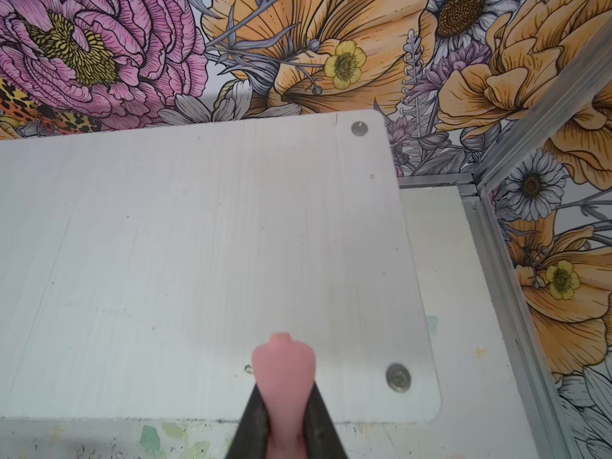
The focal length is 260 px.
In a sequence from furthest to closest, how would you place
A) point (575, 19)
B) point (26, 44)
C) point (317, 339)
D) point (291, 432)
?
point (575, 19) > point (26, 44) > point (317, 339) > point (291, 432)

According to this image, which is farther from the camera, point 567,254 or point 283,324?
point 567,254

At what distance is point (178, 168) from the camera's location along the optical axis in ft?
0.64

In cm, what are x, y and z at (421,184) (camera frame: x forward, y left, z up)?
(61.8, -26.1, 9.3)

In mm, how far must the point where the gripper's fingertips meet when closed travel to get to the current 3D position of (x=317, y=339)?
51

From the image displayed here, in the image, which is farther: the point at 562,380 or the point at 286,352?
the point at 562,380

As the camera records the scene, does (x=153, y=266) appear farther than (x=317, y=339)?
Yes

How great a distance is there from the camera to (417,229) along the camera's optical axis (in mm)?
556

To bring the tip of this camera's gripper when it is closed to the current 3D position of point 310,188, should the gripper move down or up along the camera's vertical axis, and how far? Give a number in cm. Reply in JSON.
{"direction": "up", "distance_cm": 8.1}

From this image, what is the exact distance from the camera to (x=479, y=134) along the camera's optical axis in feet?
1.76

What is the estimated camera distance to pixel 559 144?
0.48 meters

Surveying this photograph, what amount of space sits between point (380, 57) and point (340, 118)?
24.4 cm

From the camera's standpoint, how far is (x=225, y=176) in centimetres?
19.1

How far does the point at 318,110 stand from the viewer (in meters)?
0.46

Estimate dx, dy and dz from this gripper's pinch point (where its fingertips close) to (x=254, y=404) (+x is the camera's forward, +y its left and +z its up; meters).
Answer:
(-0.017, 0.007, 0.006)

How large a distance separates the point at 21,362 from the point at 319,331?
17.8 centimetres

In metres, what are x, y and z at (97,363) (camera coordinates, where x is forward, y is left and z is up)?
(0.136, 0.121, -0.072)

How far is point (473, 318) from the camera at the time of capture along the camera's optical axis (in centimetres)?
48.3

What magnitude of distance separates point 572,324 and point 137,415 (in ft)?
2.04

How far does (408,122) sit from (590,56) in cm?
22.9

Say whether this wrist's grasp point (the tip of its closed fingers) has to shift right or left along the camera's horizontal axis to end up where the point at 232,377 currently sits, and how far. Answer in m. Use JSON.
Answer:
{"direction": "left", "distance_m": 0.031}

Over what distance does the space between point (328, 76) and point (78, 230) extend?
0.37m

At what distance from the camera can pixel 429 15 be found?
0.35 meters

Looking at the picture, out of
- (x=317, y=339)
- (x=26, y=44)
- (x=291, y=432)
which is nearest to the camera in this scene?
(x=291, y=432)

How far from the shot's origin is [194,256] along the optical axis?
16.4cm

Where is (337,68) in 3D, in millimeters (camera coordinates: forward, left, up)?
(398, -44, 221)

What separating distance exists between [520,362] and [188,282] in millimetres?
573
